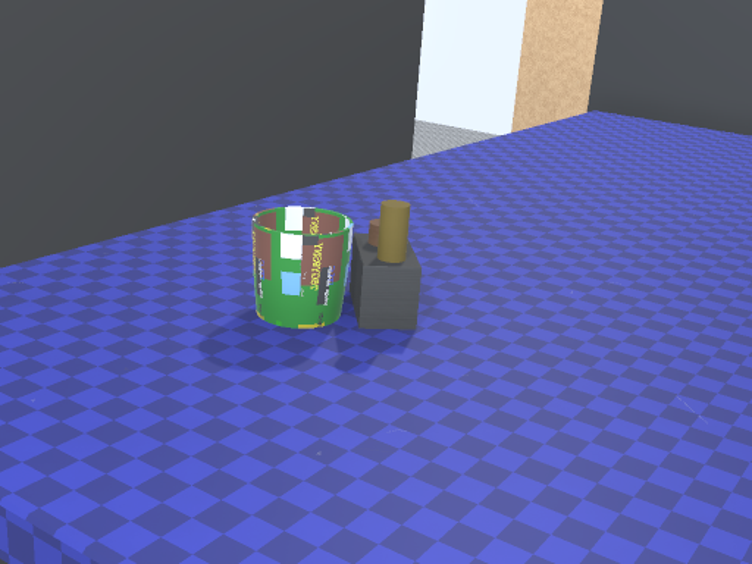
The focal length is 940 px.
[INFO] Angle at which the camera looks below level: 20°
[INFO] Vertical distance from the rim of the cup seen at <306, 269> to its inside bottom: 5.0 centimetres
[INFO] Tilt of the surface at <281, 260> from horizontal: 87°
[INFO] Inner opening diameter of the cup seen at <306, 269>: 5.5 centimetres
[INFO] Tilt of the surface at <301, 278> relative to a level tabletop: 86°
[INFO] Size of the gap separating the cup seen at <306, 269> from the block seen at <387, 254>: 0.6 centimetres
